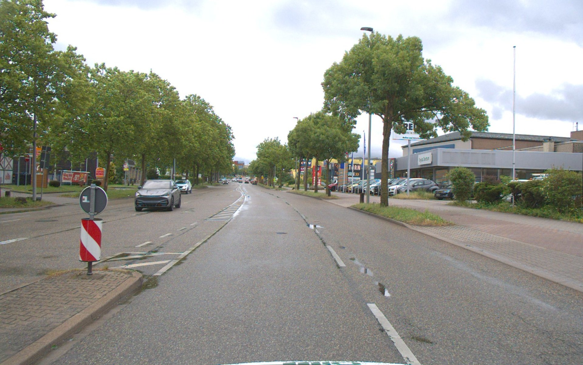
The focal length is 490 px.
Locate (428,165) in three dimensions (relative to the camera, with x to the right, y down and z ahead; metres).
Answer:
(13.17, -1.34, 48.87)

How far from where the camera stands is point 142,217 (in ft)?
69.7

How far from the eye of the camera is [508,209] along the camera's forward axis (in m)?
24.6

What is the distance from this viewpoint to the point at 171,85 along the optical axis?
57810mm

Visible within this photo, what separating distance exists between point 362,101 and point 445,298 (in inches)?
591

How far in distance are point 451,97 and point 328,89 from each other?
17.9ft

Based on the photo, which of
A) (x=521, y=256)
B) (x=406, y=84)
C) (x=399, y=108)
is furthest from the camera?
(x=399, y=108)

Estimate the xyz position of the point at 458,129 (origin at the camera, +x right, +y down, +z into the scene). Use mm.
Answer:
(8163, -2384, 24634)

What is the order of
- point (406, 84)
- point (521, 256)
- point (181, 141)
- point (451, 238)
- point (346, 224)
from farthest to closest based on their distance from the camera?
point (181, 141), point (406, 84), point (346, 224), point (451, 238), point (521, 256)

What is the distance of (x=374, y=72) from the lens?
21.9m

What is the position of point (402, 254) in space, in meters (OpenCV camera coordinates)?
(2.40, 1.60, 11.04)

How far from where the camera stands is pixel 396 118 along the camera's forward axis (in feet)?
79.6

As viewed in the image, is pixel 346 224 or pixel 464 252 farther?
pixel 346 224

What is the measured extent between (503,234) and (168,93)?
47848 mm

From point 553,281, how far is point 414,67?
1470cm

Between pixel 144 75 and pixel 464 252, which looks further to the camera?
pixel 144 75

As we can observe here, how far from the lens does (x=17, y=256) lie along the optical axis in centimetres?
1043

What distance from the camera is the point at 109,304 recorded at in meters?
6.14

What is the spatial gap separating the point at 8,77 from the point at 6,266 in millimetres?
22744

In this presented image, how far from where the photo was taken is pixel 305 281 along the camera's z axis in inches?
310

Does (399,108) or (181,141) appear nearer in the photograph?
(399,108)

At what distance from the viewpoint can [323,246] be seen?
12.3 metres

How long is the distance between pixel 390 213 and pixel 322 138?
20547mm
